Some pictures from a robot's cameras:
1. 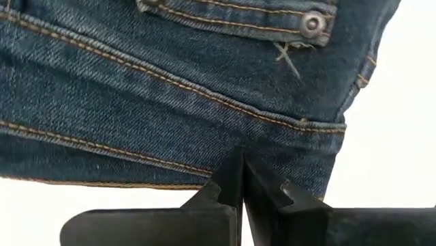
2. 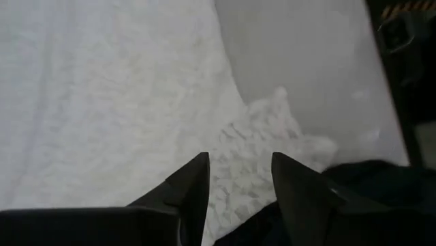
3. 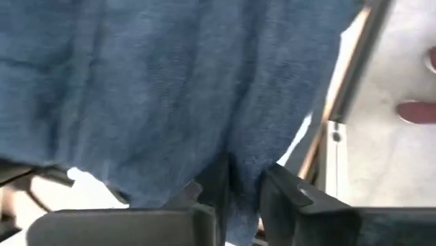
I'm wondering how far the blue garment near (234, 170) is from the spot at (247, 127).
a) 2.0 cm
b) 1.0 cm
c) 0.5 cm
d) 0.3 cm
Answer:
a
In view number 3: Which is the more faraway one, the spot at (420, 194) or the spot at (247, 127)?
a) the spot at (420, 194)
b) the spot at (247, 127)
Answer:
a
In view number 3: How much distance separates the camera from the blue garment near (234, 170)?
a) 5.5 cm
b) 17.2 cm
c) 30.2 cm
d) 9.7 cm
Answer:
d
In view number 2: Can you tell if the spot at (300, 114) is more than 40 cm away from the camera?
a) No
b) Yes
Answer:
a
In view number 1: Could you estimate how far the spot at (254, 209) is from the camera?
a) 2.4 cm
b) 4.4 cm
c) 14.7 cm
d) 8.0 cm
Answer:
d
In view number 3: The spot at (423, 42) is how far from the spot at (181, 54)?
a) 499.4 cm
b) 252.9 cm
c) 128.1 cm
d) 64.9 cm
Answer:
c
